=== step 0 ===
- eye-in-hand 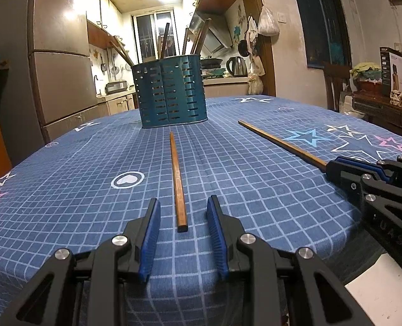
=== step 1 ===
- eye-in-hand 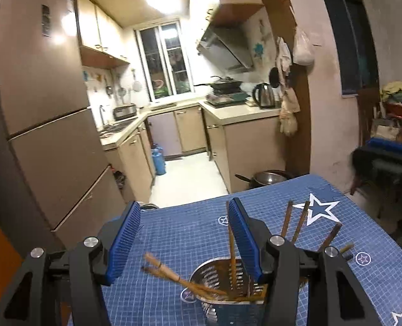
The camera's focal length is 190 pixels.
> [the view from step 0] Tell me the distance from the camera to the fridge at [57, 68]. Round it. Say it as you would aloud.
Sixty-seven centimetres
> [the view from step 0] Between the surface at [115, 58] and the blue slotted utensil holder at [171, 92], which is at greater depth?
The surface at [115, 58]
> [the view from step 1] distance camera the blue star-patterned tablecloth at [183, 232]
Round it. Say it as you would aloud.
Fifty centimetres
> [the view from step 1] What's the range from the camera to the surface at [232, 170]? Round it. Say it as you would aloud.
One hundred fifty-eight centimetres
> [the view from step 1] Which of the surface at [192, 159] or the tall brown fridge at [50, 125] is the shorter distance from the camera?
The tall brown fridge at [50, 125]
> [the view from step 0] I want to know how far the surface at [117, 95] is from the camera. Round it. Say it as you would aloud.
One hundred eighty-two centimetres
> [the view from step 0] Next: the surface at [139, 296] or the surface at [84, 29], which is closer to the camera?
The surface at [139, 296]
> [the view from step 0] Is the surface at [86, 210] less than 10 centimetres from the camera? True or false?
False
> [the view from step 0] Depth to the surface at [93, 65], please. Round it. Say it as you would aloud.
Two hundred thirty centimetres
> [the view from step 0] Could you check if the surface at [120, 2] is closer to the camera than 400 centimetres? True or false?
True
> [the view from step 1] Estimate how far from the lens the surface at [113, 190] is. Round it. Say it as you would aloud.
One hundred one centimetres
